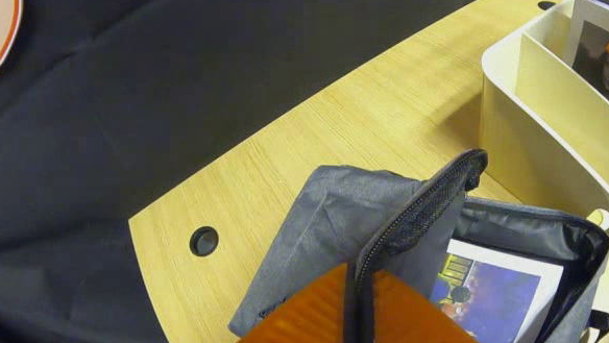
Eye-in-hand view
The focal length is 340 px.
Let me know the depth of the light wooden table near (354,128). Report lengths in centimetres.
52.8 cm.

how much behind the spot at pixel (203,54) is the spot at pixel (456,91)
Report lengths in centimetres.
9.1 cm.

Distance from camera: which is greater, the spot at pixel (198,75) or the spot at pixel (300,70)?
The spot at pixel (300,70).

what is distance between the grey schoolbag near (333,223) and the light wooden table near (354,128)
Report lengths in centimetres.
19.4 cm.

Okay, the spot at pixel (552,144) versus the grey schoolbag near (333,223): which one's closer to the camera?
The spot at pixel (552,144).

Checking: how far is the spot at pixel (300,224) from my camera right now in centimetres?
43.5 cm.

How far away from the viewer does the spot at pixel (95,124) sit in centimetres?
39.2 cm.

